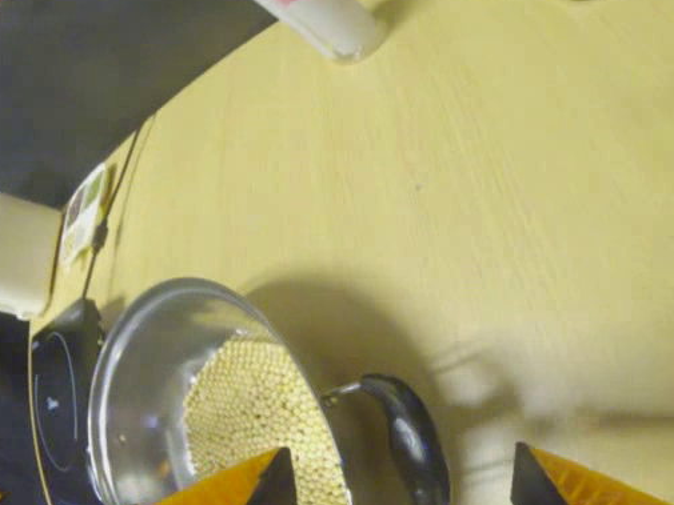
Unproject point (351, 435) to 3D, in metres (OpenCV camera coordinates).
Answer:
(0.006, 0.114, 0.216)

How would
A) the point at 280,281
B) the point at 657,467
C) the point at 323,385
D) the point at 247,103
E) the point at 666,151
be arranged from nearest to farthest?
the point at 657,467 → the point at 666,151 → the point at 323,385 → the point at 280,281 → the point at 247,103

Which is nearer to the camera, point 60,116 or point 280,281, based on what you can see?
point 280,281

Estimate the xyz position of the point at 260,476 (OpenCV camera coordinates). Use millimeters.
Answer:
(-26, 79, 116)

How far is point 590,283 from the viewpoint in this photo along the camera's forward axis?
0.177 metres

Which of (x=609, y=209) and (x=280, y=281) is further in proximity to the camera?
(x=280, y=281)

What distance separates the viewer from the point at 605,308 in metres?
0.169

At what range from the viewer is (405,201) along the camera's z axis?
0.832 ft

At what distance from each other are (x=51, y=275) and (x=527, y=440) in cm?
76.1

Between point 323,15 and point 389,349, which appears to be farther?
point 323,15

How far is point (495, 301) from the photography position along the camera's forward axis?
7.99 inches

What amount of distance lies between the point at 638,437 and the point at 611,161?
158 mm

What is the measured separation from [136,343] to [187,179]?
207mm

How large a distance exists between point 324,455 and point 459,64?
300 millimetres

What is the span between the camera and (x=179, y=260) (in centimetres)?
38.4

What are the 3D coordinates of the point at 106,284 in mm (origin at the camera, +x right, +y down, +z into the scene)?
(-291, 40, 480)

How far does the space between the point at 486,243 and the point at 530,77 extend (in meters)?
0.125

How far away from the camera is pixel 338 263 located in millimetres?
270

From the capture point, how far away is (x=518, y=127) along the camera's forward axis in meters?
0.222

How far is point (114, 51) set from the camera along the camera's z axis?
421 mm

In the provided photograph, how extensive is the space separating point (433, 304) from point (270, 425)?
143 millimetres

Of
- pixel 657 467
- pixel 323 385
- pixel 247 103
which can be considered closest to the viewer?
pixel 657 467

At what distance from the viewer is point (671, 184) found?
0.530 feet
